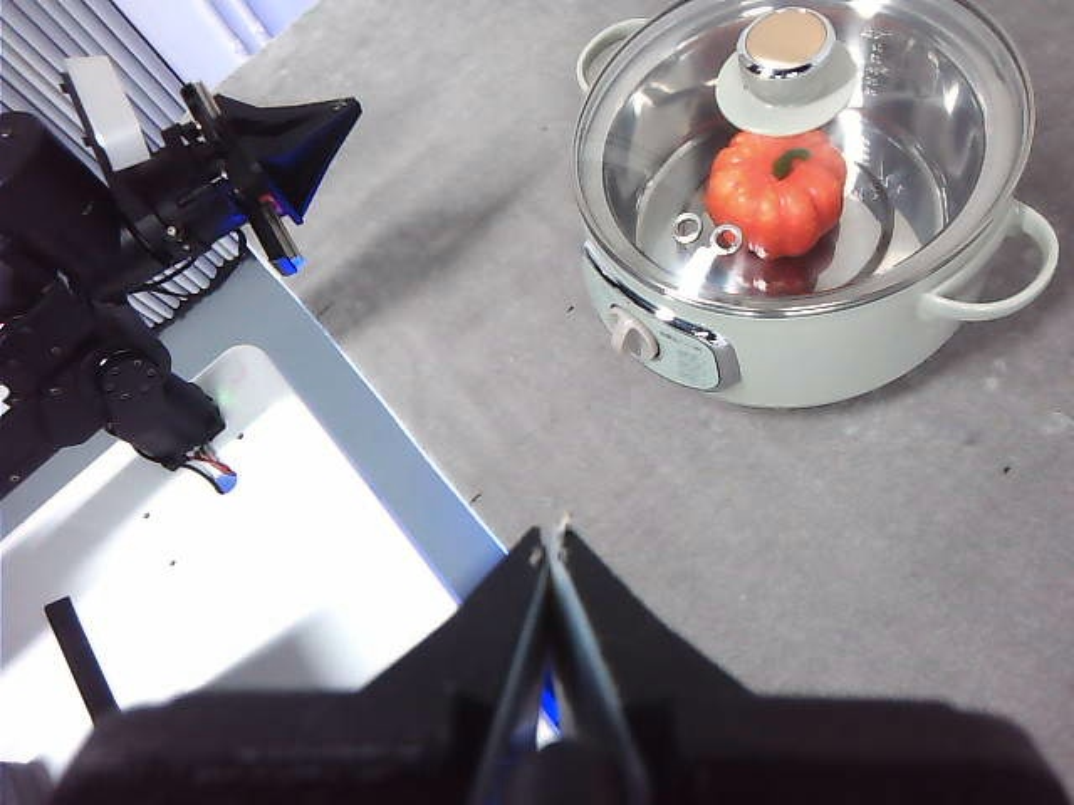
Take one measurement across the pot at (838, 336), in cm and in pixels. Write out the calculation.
Real span ≈ 23.0 cm
Opposite edges: (578, 204), (1027, 204)
Span in the image = 1027 - 578 = 449 px
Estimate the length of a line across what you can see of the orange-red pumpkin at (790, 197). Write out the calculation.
Real span ≈ 8.2 cm
Opposite edges: (702, 197), (843, 197)
Span in the image = 843 - 702 = 141 px
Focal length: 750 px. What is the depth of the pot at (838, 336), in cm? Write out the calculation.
Depth = focal length × real span / span in the image = 750 × 23.0 / 449 = 38.4 cm
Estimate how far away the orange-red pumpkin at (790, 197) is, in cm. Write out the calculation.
Depth = focal length × real span / span in the image = 750 × 8.2 / 141 = 43.6 cm
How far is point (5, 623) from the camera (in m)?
0.580
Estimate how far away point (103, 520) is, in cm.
59.6
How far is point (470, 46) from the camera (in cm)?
71.2
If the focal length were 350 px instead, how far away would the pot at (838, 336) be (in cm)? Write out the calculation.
Depth = focal length × real span / span in the image = 350 × 23.0 / 449 = 17.9 cm
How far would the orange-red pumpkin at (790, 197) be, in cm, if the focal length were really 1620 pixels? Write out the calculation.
Depth = focal length × real span / span in the image = 1620 × 8.2 / 141 = 94.2 cm
